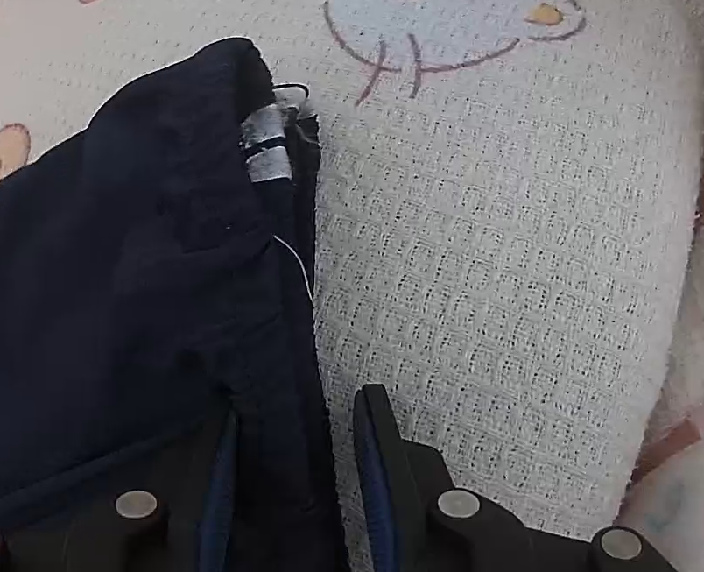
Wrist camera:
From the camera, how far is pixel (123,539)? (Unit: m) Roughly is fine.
0.07 m, roughly.
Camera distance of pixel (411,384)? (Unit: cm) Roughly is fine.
It's about 13 cm away.
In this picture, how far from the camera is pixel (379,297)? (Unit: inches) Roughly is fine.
Somewhere near 5 in.
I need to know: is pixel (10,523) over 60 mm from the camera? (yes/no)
yes
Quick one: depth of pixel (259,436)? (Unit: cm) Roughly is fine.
Roughly 11 cm.
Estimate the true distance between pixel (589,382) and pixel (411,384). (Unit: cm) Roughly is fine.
The distance is about 4 cm.
